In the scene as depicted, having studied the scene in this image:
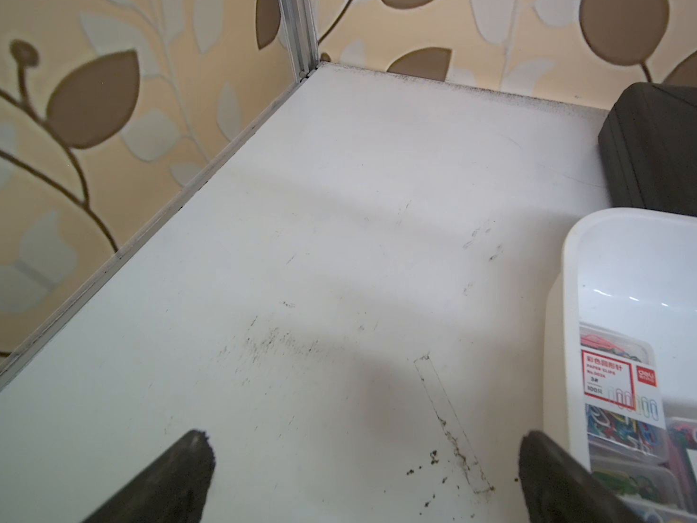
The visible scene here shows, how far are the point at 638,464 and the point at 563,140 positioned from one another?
1.047 feet

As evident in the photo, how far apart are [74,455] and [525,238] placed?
1.241ft

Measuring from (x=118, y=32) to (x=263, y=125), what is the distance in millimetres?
156

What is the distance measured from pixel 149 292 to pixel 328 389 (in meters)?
0.18

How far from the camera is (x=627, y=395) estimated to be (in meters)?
0.17

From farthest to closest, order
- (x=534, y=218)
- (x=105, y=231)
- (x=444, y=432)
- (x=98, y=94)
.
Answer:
(x=105, y=231), (x=98, y=94), (x=534, y=218), (x=444, y=432)

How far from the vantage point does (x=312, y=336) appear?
0.815 ft

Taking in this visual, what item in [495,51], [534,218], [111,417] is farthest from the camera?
[495,51]

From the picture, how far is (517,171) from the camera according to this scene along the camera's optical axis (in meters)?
0.33

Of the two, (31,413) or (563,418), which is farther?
(31,413)

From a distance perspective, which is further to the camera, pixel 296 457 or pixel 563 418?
pixel 296 457

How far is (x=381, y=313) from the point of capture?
25.4cm

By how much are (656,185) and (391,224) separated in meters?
0.21

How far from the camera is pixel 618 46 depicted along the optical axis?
0.36m

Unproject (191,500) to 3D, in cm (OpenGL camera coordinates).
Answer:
(-4.2, -6.0, -8.6)

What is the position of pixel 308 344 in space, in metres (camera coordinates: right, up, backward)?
(-0.030, -0.060, -0.245)

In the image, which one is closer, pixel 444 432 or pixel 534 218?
pixel 444 432

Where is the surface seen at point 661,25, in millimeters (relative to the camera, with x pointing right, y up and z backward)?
(349, 246, -337)

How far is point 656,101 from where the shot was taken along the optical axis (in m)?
0.28

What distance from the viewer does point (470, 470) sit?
0.614 feet

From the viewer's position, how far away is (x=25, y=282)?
0.31 meters

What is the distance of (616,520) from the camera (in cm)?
5.8

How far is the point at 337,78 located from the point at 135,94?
0.27 metres
